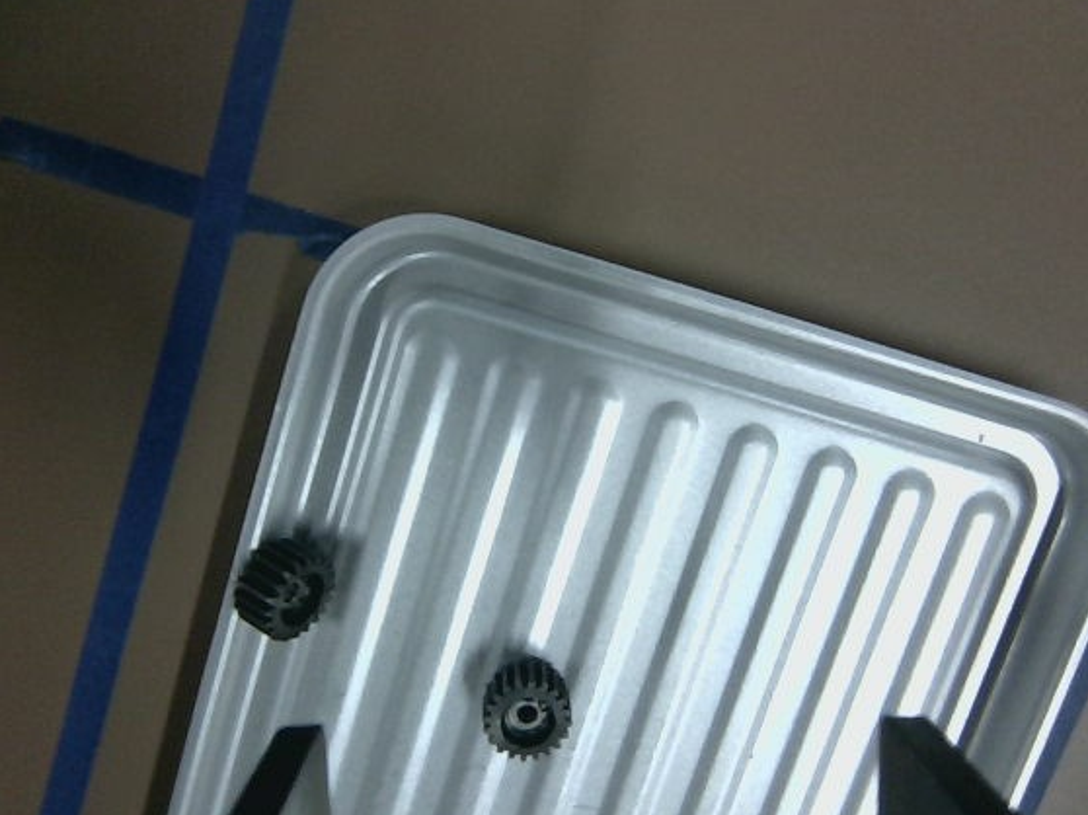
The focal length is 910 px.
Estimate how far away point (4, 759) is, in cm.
23.3
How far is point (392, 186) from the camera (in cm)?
21.2
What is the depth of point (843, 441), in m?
0.221
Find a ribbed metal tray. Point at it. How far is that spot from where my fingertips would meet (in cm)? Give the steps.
Where the fingertips would meet: at (597, 741), depth: about 16.0 cm
Ribbed metal tray: at (771, 531), depth: about 22.5 cm
Forward = object depth - fingertip depth = 22.5 - 16.0 = 6.5 cm
Right of the fingertips: about 4.8 cm
Down from the fingertips: about -2.9 cm
Distance = sqrt(forward^2 + right^2 + down^2) = sqrt(6.5^2 + 4.8^2 + (-2.9)^2) = 8.6 cm
